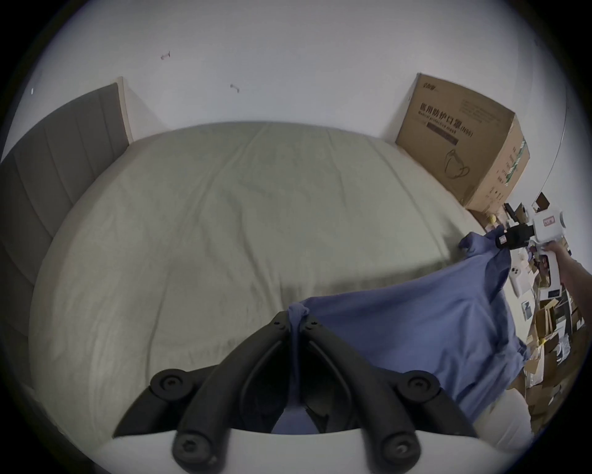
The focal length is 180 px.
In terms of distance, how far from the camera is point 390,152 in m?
0.675

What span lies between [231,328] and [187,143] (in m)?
0.607

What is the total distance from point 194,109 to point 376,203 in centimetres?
86.3

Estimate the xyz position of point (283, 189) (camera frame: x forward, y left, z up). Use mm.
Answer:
(339, 25, 96)

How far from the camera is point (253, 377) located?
0.051 meters

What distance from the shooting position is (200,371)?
5.2cm

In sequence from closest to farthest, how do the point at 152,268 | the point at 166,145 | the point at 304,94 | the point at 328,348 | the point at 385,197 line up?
the point at 328,348
the point at 152,268
the point at 385,197
the point at 166,145
the point at 304,94

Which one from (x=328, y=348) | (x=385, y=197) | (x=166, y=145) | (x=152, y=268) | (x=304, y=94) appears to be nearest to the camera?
(x=328, y=348)

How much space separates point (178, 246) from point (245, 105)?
2.437ft

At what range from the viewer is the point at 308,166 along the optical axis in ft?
1.371

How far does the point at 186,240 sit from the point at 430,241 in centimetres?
46.8

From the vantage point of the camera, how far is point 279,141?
1.702 feet

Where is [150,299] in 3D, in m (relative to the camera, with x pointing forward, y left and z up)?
(0.167, 0.191, -0.081)

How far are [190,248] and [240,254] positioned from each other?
0.078 meters

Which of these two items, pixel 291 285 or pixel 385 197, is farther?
pixel 385 197

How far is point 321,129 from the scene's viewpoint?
695 millimetres

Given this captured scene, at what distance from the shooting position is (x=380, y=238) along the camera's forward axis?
290 millimetres

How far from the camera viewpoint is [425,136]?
2.121ft

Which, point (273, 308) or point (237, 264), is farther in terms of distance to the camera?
point (237, 264)

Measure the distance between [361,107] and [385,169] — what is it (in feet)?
1.621

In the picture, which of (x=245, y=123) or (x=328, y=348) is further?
(x=245, y=123)

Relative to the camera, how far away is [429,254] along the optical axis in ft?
0.934

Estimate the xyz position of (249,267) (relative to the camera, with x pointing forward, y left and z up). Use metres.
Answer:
(0.222, 0.062, -0.039)
